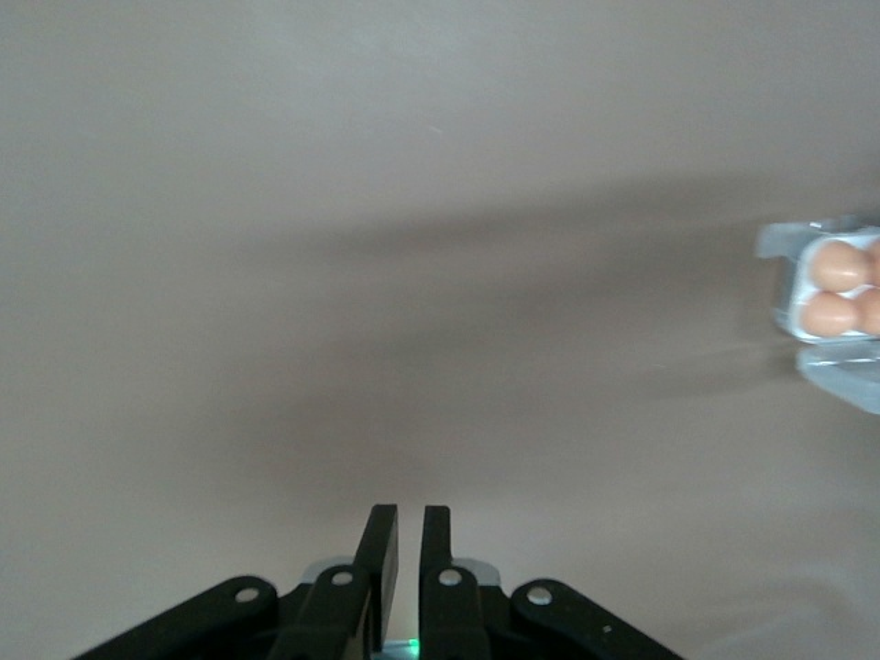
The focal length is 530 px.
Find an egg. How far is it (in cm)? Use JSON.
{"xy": [842, 267], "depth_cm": 45.1}
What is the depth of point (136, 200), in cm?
43.7
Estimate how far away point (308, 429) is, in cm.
52.4
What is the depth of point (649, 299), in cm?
49.8
